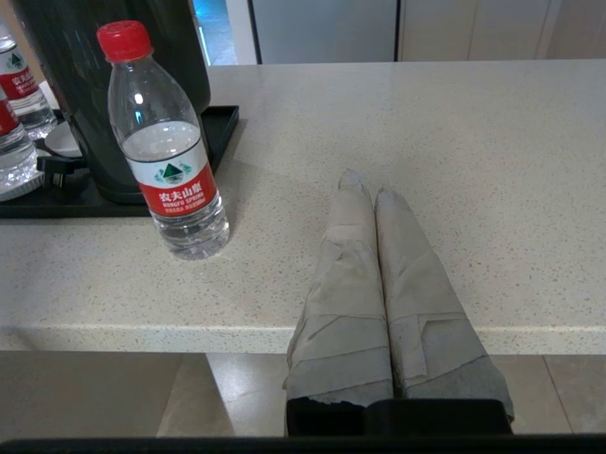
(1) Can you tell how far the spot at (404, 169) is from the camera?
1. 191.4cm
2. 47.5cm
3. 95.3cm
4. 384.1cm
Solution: 2
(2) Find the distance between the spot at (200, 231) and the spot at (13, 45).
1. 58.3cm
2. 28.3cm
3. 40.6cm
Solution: 3
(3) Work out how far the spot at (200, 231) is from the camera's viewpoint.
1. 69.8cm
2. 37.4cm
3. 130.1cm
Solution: 2
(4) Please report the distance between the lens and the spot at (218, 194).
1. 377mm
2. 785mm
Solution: 1
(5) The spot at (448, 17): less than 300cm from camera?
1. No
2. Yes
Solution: 2
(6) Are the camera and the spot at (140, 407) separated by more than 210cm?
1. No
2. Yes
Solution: 1
